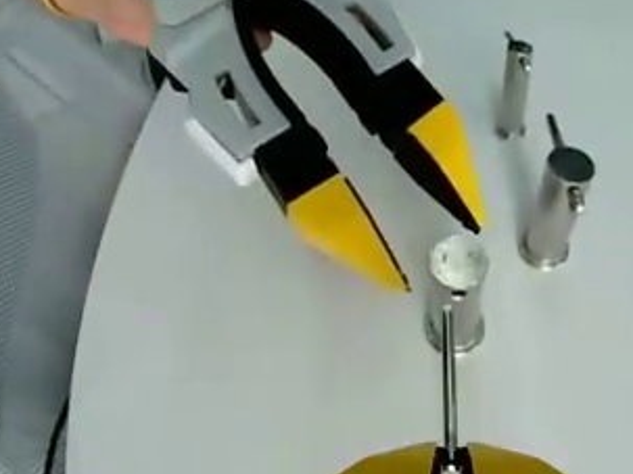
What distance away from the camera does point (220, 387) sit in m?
0.206

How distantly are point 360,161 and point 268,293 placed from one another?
3.70 inches

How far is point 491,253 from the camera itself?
0.206 metres

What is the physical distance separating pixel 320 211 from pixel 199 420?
0.126m

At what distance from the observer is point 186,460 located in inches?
7.46

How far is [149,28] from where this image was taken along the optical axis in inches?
5.97

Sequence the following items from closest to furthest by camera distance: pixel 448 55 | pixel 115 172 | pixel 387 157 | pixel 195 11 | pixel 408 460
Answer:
pixel 408 460 < pixel 195 11 < pixel 387 157 < pixel 448 55 < pixel 115 172

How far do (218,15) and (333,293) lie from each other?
0.137 metres

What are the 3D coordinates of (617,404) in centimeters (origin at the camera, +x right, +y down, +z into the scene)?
(12.6, 7.4, 14.9)

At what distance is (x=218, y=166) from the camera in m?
0.289

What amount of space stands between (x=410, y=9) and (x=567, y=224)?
0.891ft

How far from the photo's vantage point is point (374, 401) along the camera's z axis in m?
0.183

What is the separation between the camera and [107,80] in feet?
1.133

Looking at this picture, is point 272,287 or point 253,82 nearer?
point 253,82

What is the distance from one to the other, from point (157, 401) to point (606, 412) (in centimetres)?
21.5

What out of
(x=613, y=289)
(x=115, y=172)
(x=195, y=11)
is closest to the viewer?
(x=195, y=11)

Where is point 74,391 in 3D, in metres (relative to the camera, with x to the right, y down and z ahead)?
(-0.151, 0.087, 0.227)

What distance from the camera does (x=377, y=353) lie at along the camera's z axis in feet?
0.637

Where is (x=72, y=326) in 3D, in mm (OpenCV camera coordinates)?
(-197, 66, 308)

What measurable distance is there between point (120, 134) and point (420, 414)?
0.322 m

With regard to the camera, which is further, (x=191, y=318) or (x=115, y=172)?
(x=115, y=172)

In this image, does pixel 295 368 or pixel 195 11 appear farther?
pixel 295 368

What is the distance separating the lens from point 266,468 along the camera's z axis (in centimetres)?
17.9
